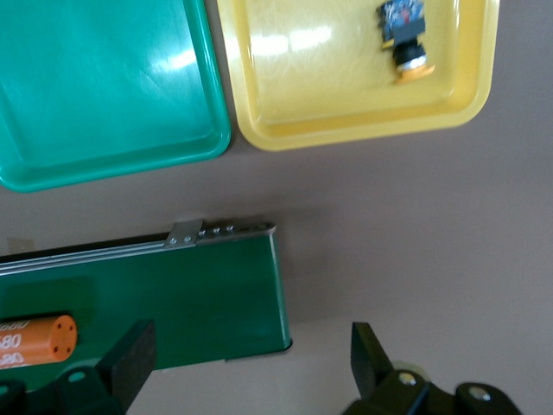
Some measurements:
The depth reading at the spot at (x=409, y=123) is 36 cm.
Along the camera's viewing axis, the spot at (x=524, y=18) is 35 cm out.
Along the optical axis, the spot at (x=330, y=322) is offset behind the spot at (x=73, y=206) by 8 cm.
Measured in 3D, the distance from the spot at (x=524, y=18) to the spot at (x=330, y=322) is 42 cm.
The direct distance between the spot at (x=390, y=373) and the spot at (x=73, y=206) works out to 40 cm.
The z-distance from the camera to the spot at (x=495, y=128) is 39 cm.
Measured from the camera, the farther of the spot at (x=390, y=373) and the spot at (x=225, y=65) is the spot at (x=225, y=65).
